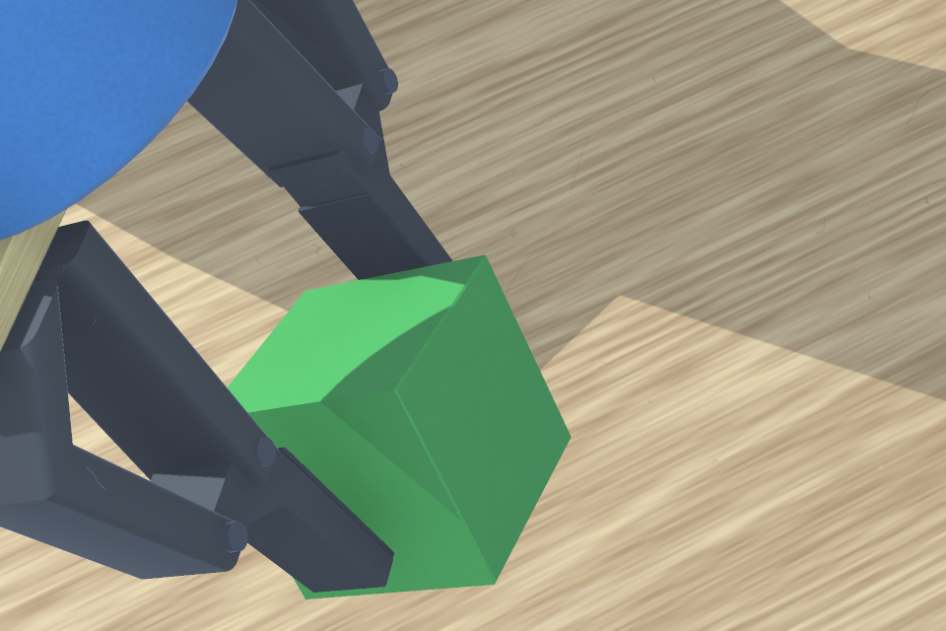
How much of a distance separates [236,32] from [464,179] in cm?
17.4

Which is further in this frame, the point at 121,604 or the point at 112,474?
the point at 121,604

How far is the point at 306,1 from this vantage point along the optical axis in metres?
0.291

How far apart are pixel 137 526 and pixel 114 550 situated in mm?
12

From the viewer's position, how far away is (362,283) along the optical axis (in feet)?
1.029

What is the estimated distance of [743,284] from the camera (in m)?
0.420

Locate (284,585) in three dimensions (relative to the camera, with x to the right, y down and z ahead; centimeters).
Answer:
(-4.4, 6.3, 38.7)

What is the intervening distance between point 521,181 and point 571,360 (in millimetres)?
53

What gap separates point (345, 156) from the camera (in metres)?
0.290

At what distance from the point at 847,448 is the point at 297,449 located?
166 millimetres

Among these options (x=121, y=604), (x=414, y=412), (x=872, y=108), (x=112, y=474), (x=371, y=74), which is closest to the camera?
(x=112, y=474)

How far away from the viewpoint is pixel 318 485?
0.885 feet

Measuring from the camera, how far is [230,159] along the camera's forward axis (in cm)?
43.9

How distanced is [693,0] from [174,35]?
0.265m

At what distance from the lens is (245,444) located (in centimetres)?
25.1

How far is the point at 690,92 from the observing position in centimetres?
44.6

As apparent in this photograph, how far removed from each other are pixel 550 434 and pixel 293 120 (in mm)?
77

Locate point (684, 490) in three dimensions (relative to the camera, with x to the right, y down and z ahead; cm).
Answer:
(5.0, 4.2, 39.5)

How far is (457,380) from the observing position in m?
0.286

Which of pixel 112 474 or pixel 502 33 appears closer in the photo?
pixel 112 474

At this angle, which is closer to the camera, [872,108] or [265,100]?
[265,100]

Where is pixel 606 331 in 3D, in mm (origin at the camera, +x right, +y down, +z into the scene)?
(33, 4, 415)

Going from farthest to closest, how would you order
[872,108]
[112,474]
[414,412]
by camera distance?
[872,108]
[414,412]
[112,474]
